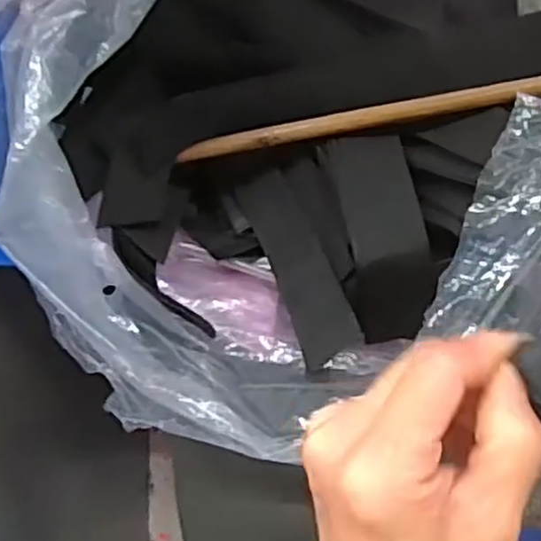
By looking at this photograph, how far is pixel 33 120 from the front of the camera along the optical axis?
1.224 ft

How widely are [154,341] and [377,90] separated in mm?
218

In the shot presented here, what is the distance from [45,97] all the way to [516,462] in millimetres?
295

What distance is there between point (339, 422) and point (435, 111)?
0.844 ft

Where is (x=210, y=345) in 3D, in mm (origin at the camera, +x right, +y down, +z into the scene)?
(-34, 45, 457)

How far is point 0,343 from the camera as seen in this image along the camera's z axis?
0.69 metres

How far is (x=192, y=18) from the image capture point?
1.463 feet

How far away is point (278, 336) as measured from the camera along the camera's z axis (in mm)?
475

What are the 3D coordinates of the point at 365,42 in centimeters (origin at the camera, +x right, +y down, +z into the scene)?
(6.4, -15.3, 45.5)

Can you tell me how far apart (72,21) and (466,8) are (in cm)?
24.5

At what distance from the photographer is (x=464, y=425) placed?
9.06 inches

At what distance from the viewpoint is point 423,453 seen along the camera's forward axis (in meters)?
0.21

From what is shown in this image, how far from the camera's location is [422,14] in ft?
1.45

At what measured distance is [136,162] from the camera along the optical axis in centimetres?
46.9

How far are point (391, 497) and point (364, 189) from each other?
25.6 centimetres

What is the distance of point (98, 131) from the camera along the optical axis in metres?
0.47

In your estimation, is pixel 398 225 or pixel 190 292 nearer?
pixel 398 225

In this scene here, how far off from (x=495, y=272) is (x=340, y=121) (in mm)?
142

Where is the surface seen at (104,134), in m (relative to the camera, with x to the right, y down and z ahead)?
(-0.104, -0.089, 0.465)
